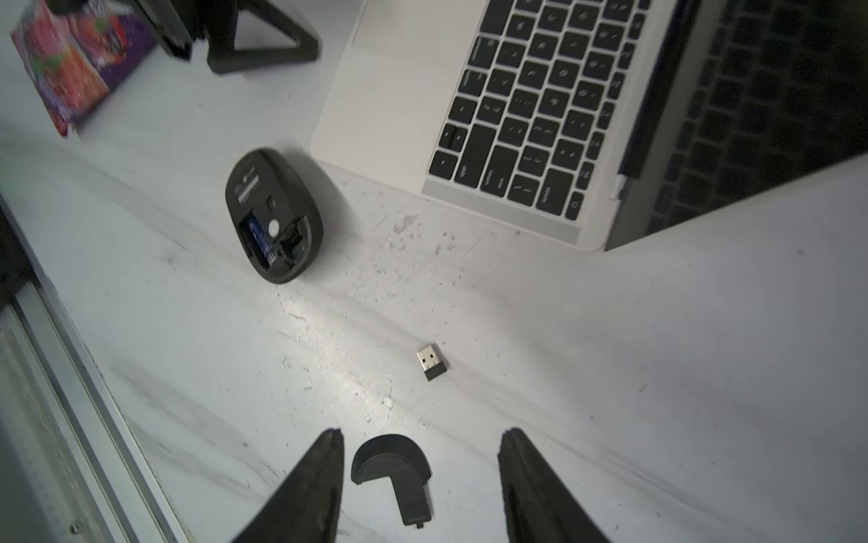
The distance separating the laptop from the fingertips is 23.0 centimetres.
Looking down the gripper's axis, the fingertips are behind the black mouse by 14.4 centimetres.
Relative to the jaws, the side-to-side position of the wireless mouse receiver is 0.5 centimetres to the right.
Along the tool axis, the wireless mouse receiver sits beyond the tool tip by 9.6 centimetres.
The arm's lateral step to align the jaws with the black mouse is 10.6 centimetres to the left.
